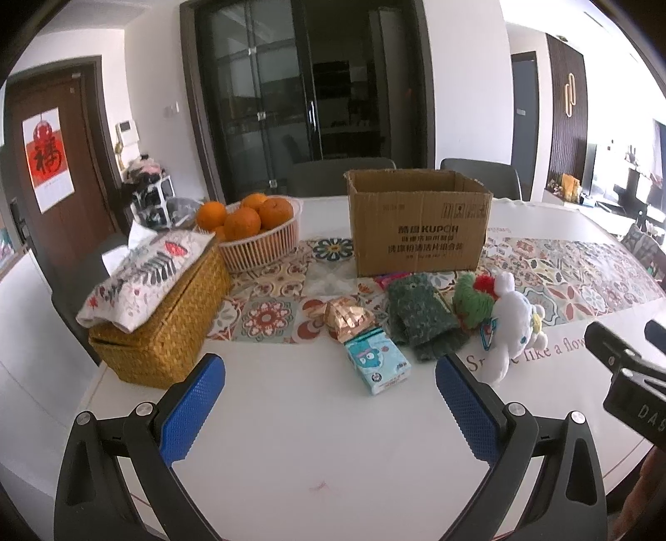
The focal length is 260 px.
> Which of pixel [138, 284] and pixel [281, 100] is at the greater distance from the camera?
pixel [281, 100]
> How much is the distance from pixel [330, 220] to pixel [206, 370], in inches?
23.3
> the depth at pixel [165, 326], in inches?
10.3
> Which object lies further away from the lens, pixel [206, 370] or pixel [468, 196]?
pixel [468, 196]
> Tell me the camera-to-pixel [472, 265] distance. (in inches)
16.4
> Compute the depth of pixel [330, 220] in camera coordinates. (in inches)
25.5
